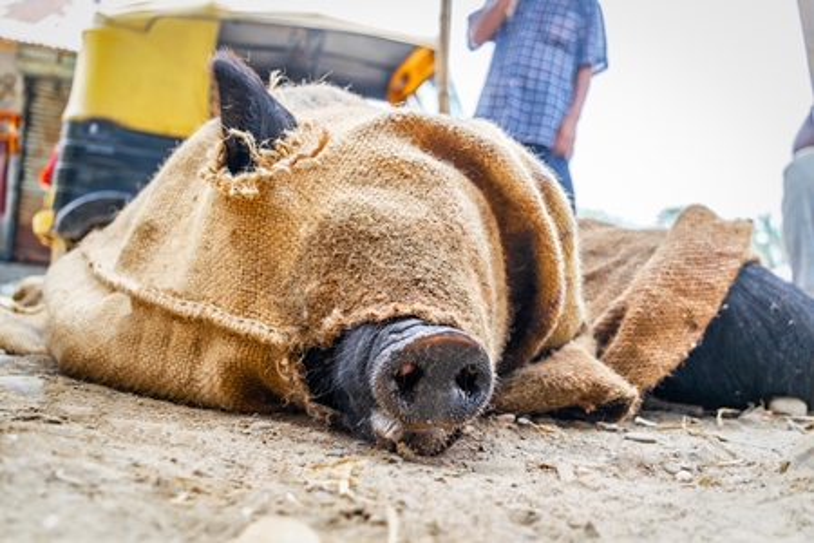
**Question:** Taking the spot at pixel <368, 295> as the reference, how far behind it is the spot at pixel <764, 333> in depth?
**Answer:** Roughly 403 mm.

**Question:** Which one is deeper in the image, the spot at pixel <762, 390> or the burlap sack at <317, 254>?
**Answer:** The spot at pixel <762, 390>.

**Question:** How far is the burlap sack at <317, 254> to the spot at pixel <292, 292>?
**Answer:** Roughly 37 mm.

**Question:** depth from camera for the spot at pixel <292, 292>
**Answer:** Roughly 918 mm.

